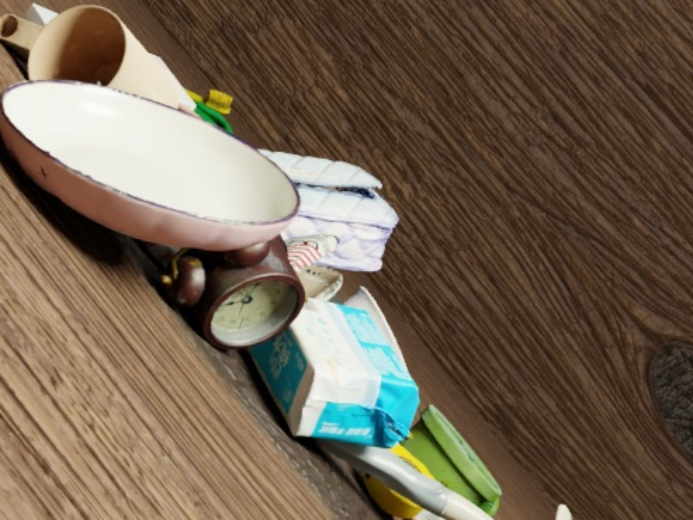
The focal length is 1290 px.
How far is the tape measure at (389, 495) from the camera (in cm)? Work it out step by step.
Edge pixels: (366, 475), (411, 519)
Real size ≈ 4.9 cm
Size in the image = √((411 - 366)² + (519 - 475)²) = 63 px
Distance = focal length · real size / size in the image = 1290 · 4.9 / 63 = 100.3 cm
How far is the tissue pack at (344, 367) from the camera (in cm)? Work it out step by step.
Edge pixels: (308, 300), (382, 447)
Real size ≈ 11.9 cm
Size in the image = √((382 - 308)² + (447 - 300)²) = 165 px
Distance = focal length · real size / size in the image = 1290 · 11.9 / 165 = 93.0 cm
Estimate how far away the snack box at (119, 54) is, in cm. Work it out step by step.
Edge pixels: (27, 69), (195, 104)
Real size ≈ 15.5 cm
Size in the image = √((195 - 27)² + (104 - 69)²) = 172 px
Distance = focal length · real size / size in the image = 1290 · 15.5 / 172 = 116.2 cm
